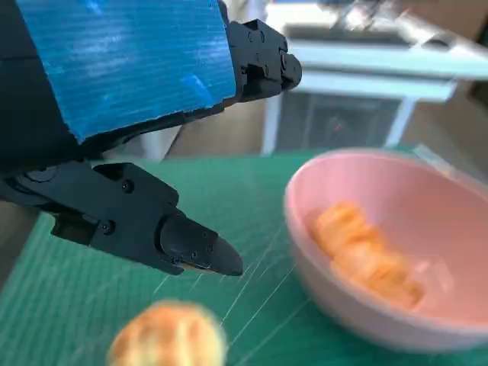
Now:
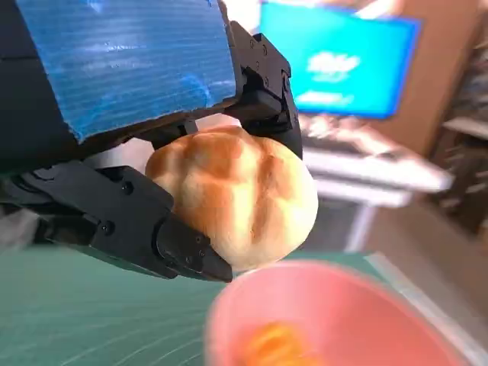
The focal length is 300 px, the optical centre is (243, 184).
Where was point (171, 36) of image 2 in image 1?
on the gripper
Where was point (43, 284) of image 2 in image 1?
hidden
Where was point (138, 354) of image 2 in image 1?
[229, 234]
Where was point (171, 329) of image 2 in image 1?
[252, 214]
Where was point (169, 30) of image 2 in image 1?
on the gripper
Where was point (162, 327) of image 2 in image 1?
[244, 214]
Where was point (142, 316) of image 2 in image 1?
[225, 206]
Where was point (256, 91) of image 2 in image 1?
on the gripper
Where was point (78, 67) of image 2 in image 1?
on the gripper
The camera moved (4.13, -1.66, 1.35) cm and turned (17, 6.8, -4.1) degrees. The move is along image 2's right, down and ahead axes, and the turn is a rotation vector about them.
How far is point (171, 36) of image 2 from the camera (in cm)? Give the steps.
Match in image 1: it moves with the camera, so can't triangulate
Depth by eye ~ 6.2 cm
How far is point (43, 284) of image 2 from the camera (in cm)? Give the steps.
Match in image 1: hidden, so can't triangulate
Depth by eye ~ 35.2 cm
